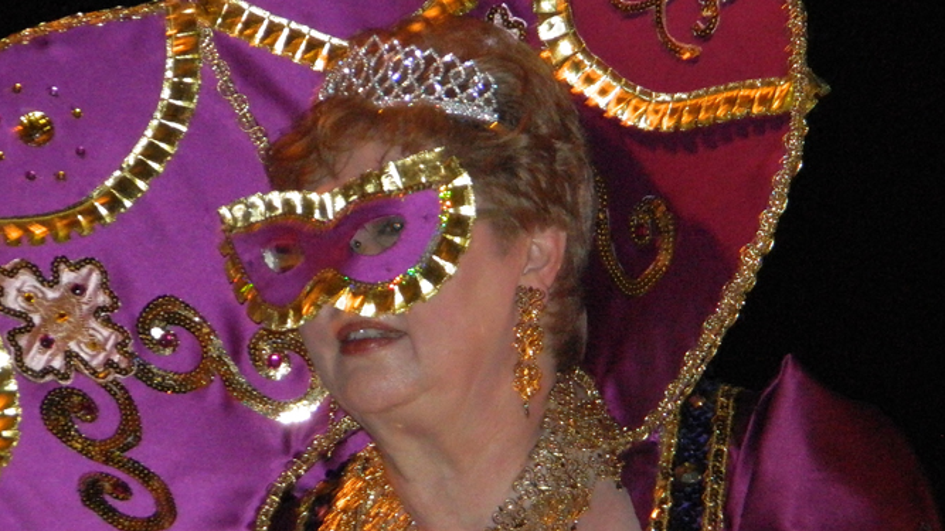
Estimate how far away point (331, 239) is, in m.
4.479
